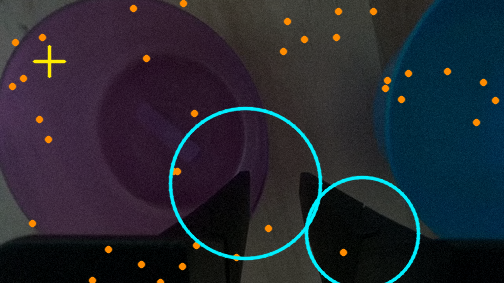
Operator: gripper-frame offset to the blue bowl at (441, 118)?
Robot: Right: 88 mm / up: 23 mm / forward: 34 mm
